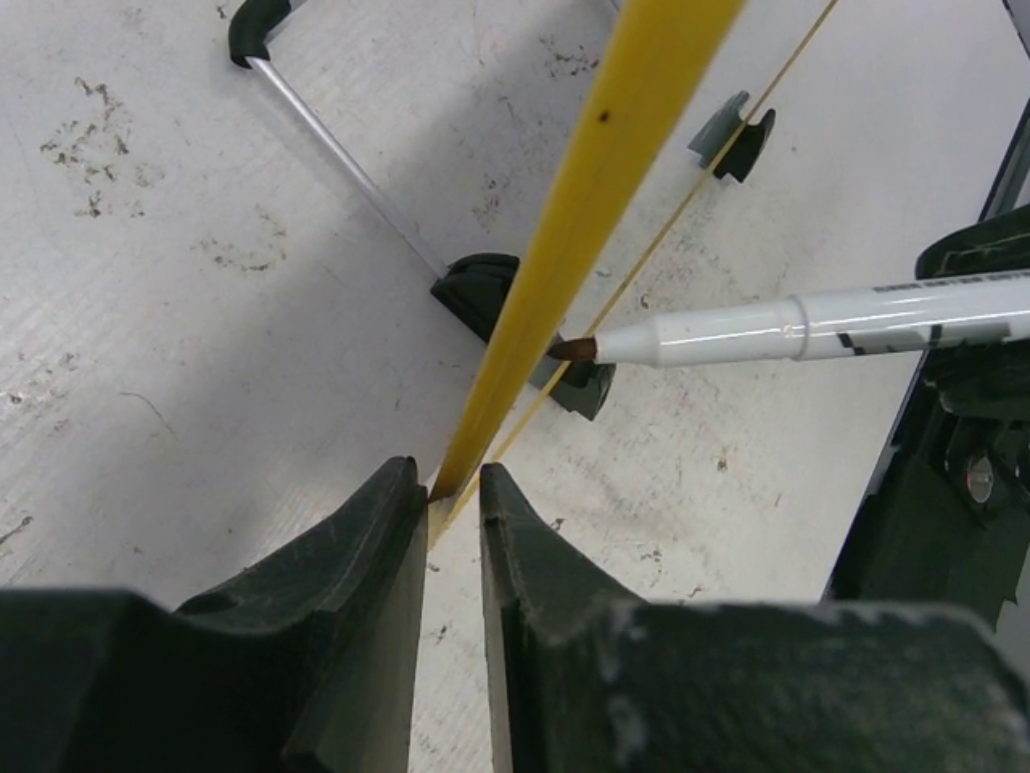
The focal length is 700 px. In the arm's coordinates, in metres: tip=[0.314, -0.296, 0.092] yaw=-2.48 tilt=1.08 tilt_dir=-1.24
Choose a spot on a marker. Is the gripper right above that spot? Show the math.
Marker: at (1000, 306)
Where the gripper would land: (325, 470)
Gap right in the picture ≈ 0.039 m
Gap up in the picture ≈ 0.024 m
Picture right, in the arm's axes = (cos(yaw), sin(yaw)) = (cos(-2.48), sin(-2.48)) = (-0.789, -0.614)
Picture up, in the arm's axes = (-sin(yaw), cos(yaw)) = (0.614, -0.789)
Move = gap right * picture right + gap up * picture up = 0.039 * (-0.789, -0.614) + 0.024 * (0.614, -0.789) = (-0.016, -0.043) m
Goal = tip + move = (0.314, -0.296) + (-0.016, -0.043) = (0.298, -0.339) m
Distance to move = sqrt((-0.016)^2 + (-0.043)^2) = 0.046 m
Lined up (within 0.02 m)? 0.046 >= 0.02, so no
